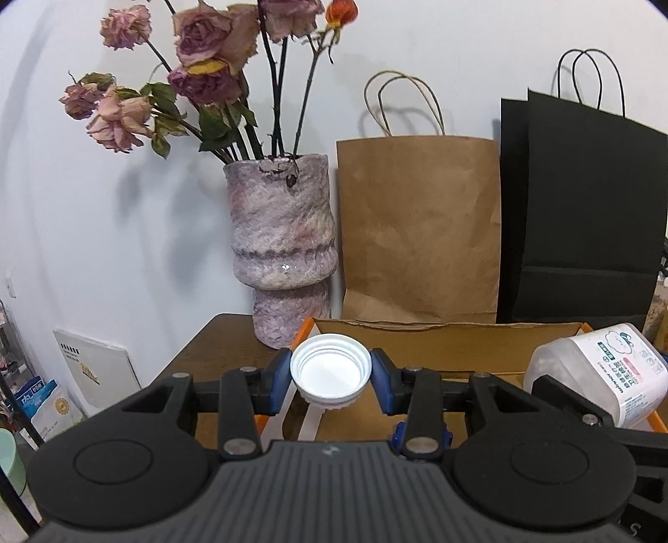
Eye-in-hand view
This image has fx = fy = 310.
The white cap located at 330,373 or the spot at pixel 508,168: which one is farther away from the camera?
the spot at pixel 508,168
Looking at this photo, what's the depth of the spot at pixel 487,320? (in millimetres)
363 mm
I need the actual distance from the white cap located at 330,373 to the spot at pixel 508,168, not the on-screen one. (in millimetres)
340 mm
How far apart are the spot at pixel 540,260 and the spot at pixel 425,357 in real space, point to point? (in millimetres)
175 mm
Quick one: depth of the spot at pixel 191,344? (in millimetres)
421 mm
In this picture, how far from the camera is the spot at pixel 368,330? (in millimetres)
334 mm
